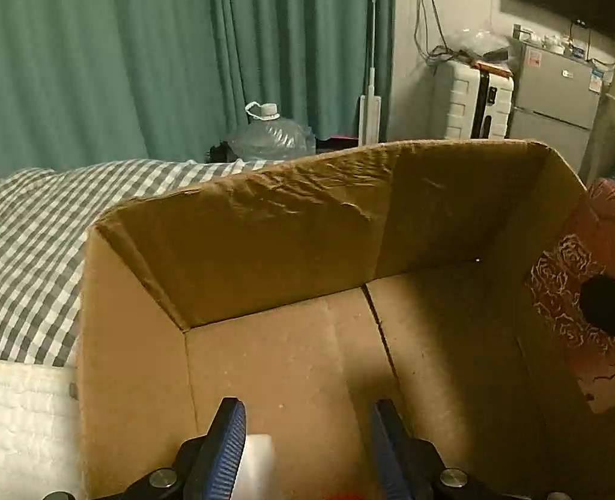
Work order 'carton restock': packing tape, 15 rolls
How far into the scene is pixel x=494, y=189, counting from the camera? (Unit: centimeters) about 17.5 cm
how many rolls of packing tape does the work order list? The work order lists 15 rolls of packing tape.
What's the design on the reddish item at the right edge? Roses
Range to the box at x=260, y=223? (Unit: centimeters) about 15.8 cm
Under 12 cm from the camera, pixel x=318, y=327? nope
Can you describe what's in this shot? A gripper is reaching over an open, mostly empty cardboard box beside a checkered cloth, with green curtains, a clear plastic jug, a white suitcase and a small fridge in the background.
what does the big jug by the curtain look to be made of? Clear plastic
